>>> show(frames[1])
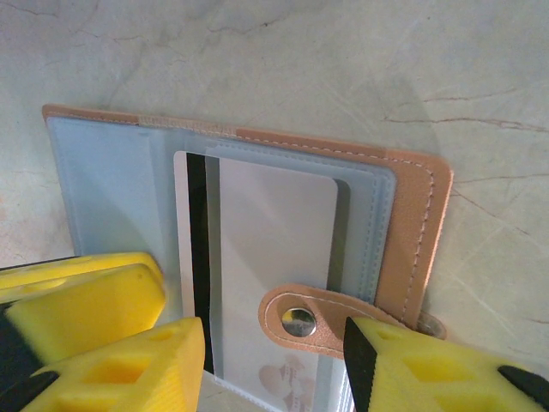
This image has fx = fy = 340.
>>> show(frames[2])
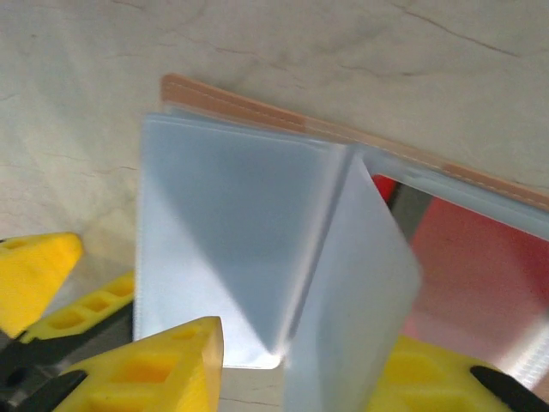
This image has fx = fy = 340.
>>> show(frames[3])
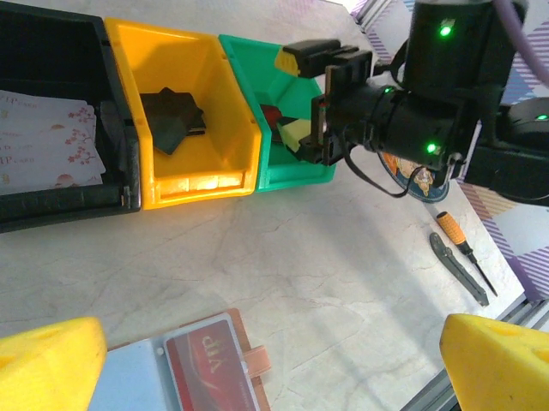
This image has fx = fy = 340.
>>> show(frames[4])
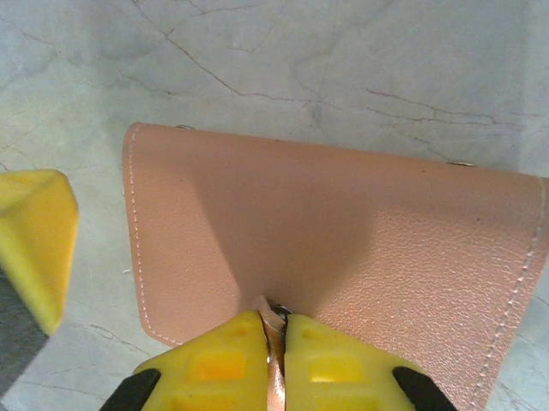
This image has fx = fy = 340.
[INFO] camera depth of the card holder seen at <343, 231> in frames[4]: 3.4 in
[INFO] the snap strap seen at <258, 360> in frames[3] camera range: 11.8 in
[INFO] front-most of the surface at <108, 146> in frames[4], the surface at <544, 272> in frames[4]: the surface at <544, 272> in frames[4]
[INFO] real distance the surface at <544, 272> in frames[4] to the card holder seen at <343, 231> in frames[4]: 2.0 in
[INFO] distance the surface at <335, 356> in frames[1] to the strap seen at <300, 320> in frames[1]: 0.6 in
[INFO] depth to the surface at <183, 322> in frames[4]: 4.6 in
